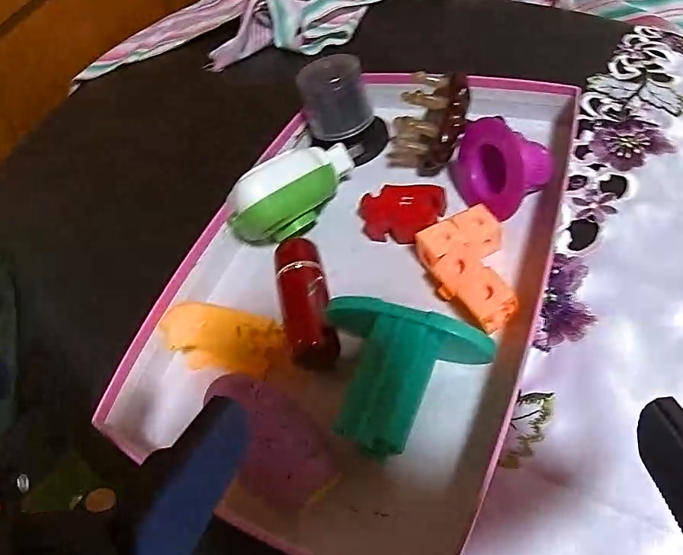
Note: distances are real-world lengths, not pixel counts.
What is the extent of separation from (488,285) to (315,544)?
13.8cm

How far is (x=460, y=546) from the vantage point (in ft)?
0.455

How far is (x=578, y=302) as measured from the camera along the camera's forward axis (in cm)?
20.7

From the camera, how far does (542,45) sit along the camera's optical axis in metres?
0.352

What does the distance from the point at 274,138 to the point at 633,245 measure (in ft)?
0.912

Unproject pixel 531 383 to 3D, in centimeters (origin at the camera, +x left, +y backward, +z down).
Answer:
(-8.3, -19.3, 4.8)

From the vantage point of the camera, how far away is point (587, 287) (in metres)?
0.210

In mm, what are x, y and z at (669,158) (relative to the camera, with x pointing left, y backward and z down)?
(-206, -238, -76)

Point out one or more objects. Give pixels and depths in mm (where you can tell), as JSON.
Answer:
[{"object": "purple funnel", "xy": [499, 168], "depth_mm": 244}, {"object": "pink-rimmed white tray", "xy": [522, 339]}, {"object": "green-white case", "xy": [286, 194], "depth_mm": 250}, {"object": "green spool", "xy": [400, 362], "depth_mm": 182}, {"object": "red cylinder", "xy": [305, 301], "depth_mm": 227}]

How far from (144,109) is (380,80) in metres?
0.306

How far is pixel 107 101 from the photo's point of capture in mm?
546

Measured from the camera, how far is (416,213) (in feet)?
0.824

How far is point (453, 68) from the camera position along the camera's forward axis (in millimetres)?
359

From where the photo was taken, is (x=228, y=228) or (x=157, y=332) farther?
(x=228, y=228)

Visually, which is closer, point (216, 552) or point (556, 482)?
point (556, 482)

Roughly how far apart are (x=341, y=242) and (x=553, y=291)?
0.123 meters

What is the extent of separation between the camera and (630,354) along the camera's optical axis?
184mm

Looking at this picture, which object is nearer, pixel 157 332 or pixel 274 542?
pixel 274 542
